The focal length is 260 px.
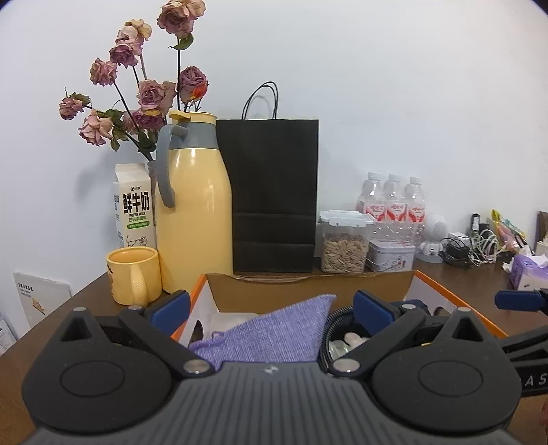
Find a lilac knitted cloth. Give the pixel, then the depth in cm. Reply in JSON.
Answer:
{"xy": [270, 332], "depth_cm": 18.3}

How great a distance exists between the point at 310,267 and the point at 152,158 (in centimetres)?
43.6

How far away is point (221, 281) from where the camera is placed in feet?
1.138

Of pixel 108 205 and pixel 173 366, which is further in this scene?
pixel 108 205

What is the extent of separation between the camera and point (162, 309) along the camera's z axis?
0.347 ft

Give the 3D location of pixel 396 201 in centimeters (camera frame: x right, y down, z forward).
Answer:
(32.2, -7.2, 61.2)

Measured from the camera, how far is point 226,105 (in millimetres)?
591

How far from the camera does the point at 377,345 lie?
68 mm

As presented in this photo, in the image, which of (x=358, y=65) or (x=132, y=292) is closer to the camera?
(x=132, y=292)

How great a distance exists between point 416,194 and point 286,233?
0.379 metres

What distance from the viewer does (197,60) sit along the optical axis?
561mm

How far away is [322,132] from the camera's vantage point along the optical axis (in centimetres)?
60.8

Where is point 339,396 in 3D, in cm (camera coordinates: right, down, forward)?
(1.5, 3.8, 4.7)

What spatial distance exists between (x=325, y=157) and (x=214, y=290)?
1.438ft

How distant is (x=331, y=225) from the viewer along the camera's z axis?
20.26 inches

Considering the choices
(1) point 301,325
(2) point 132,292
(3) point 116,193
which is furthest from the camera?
(3) point 116,193

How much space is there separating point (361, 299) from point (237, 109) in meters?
0.592

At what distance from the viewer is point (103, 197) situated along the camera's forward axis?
2.079 ft
